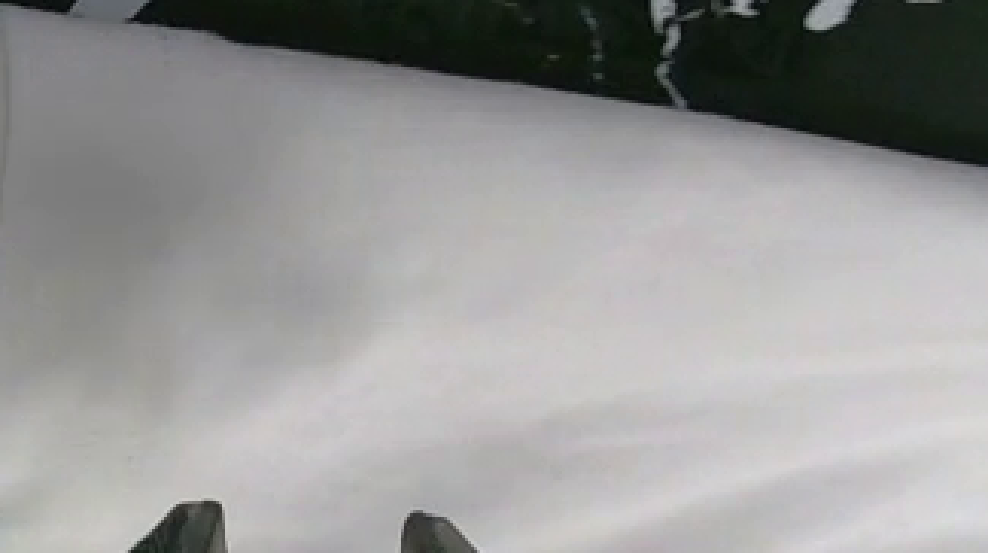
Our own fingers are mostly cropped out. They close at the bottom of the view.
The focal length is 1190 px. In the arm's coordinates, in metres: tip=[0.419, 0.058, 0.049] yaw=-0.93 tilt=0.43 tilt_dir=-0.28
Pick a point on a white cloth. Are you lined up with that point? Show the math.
White cloth: pixel (874, 445)
Spot straight below the gripper: (254, 422)
Offset right in the image ≈ 0.119 m
Offset up in the image ≈ -0.033 m
Image right, in the arm's axes = (cos(yaw), sin(yaw)) = (cos(-0.93), sin(-0.93)) = (0.598, -0.802)
Image up, in the arm's axes = (-sin(yaw), cos(yaw)) = (0.802, 0.598)
Move = offset right × image right + offset up × image up = 0.119 × (0.598, -0.802) + (-0.033) × (0.802, 0.598) = (0.045, -0.115) m
Goal = tip + move = (0.419, 0.058) + (0.045, -0.115) = (0.464, -0.057) m
Distance to move = √(0.045² + (-0.115)²) = 0.123 m
Lined up (within 0.02 m)? 0.123 ≥ 0.02, so no
